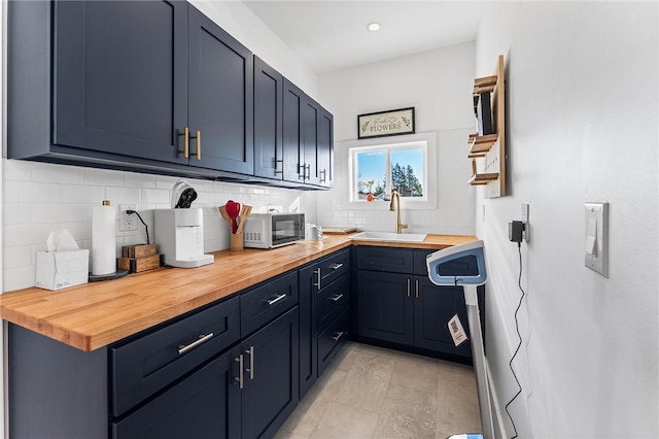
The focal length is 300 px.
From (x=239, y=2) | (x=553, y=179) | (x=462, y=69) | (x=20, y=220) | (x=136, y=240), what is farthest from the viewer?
(x=462, y=69)

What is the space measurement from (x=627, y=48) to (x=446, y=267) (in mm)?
2027

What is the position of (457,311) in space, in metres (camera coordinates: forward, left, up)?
(2.30, -0.98, -0.70)

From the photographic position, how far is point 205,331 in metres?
1.08

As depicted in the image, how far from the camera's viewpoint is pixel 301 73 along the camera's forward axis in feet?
10.6

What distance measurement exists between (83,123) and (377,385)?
214cm

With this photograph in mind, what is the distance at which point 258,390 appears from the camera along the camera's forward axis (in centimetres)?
136

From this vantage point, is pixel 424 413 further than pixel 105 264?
Yes

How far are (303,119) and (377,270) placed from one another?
4.59 ft

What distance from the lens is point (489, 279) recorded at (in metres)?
2.04

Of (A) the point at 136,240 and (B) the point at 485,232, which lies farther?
(B) the point at 485,232

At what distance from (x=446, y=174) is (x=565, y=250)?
2420 mm

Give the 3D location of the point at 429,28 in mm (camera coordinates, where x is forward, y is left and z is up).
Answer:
(2660, -882, 1678)

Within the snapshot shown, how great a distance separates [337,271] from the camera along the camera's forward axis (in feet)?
7.52

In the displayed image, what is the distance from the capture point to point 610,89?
518 millimetres

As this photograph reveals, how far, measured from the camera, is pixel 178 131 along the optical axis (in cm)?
140

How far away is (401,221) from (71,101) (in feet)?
8.95

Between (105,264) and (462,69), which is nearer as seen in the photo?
(105,264)

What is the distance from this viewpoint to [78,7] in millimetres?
1024

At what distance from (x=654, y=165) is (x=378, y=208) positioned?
289cm

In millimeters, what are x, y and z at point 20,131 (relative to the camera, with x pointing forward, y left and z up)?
(1062, 1086, 309)

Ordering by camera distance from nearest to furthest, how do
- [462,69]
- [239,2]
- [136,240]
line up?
[136,240] → [239,2] → [462,69]

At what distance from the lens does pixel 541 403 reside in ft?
2.96
